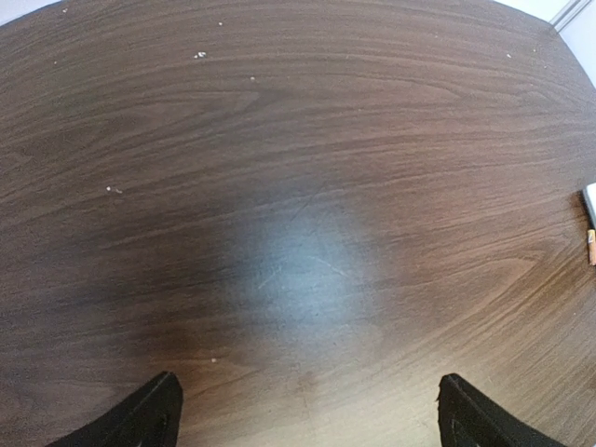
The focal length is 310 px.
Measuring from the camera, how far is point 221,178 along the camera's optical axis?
21.2cm

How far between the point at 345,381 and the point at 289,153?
0.166 meters

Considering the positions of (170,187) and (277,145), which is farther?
(277,145)

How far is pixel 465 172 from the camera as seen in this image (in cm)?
25.6

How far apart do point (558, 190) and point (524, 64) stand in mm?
215

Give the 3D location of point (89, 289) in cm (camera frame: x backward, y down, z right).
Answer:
(-17.5, 3.8, -14.5)

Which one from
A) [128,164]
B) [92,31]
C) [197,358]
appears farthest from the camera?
[92,31]

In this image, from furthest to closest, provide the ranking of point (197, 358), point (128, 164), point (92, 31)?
1. point (92, 31)
2. point (128, 164)
3. point (197, 358)

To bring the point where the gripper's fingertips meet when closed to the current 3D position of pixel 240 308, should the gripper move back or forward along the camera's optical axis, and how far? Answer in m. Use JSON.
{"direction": "forward", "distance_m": 0.099}

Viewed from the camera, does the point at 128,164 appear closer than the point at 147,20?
Yes

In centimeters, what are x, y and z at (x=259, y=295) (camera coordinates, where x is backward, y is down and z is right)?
(-19.6, 4.0, -3.0)

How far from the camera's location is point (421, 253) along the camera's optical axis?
22.6 cm

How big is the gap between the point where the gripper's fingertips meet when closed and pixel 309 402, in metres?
0.107

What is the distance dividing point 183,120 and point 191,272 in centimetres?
11.7

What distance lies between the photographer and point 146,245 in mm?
190

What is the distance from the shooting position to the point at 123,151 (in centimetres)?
20.3

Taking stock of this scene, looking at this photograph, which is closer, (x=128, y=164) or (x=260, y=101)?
(x=128, y=164)

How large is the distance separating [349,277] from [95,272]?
0.574 feet

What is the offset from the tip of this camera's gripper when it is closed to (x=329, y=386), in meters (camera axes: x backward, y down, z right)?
(-0.096, 0.048, 0.014)

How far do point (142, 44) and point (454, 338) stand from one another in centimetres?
37.3

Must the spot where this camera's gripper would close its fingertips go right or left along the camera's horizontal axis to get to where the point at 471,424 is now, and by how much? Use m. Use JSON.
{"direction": "right", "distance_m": 0.046}

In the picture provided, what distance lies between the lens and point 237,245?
202 mm

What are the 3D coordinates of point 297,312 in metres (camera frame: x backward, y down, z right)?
(-0.198, 0.051, -0.005)

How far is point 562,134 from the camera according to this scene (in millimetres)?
320

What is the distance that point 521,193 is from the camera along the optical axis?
26.8 cm

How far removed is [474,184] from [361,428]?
0.223 meters

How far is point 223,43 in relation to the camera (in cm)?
24.6
